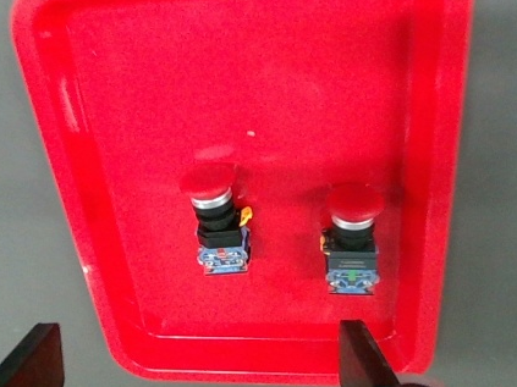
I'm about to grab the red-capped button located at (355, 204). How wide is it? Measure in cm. 3.8cm
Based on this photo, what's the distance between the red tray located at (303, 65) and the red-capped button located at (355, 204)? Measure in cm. 9.8cm
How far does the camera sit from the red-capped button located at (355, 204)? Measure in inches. 12.5in
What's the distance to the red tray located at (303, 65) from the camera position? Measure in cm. 30.2cm
